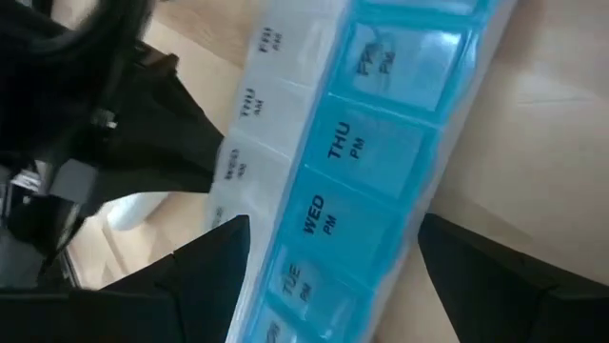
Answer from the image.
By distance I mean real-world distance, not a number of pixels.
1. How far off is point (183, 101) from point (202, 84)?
about 4 inches
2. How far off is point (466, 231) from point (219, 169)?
about 4 inches
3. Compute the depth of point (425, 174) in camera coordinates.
about 4 inches
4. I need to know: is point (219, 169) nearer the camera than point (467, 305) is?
nope
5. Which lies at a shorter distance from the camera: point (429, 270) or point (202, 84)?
point (429, 270)
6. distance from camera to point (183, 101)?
about 6 inches
